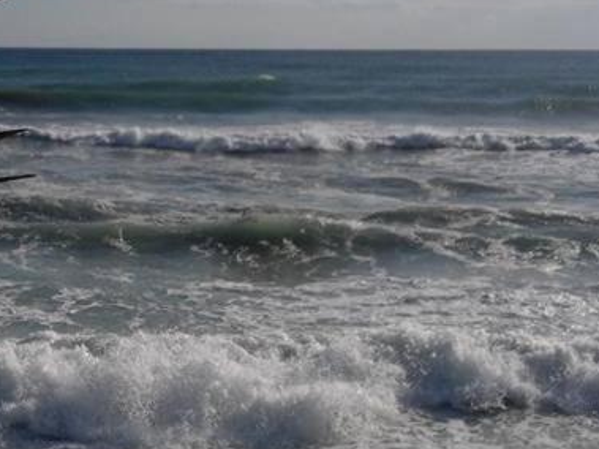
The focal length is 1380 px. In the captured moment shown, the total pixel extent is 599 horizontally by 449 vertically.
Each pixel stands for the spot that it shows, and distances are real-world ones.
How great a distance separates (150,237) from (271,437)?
8.26m

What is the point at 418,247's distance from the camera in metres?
18.3

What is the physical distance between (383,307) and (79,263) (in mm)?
4087

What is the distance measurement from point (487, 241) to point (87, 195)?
6.68m

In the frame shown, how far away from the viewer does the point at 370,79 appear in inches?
2057

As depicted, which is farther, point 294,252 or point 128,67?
point 128,67

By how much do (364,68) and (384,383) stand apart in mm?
51471

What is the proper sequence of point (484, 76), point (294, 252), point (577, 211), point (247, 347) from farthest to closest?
point (484, 76) → point (577, 211) → point (294, 252) → point (247, 347)

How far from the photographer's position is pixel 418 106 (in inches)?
1651

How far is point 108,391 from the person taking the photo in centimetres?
1069

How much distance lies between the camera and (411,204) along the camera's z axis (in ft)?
71.5

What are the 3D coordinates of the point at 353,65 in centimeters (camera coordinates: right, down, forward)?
(252, -758, 6709)

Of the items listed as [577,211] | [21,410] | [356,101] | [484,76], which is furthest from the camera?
[484,76]

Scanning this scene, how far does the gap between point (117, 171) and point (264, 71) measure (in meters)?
38.3

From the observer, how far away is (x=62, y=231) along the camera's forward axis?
18.5 metres

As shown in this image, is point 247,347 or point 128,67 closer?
point 247,347

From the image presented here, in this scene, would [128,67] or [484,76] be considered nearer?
[484,76]

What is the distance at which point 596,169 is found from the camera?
90.7 ft

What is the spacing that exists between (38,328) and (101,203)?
7.95 metres

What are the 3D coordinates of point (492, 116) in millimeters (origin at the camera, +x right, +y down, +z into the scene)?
(5254, -2955, 38820)

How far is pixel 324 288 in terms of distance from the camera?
15722 millimetres

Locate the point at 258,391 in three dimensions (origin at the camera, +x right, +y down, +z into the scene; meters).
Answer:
(-0.32, 1.31, 10.85)

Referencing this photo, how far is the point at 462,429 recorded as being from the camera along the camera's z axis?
424 inches
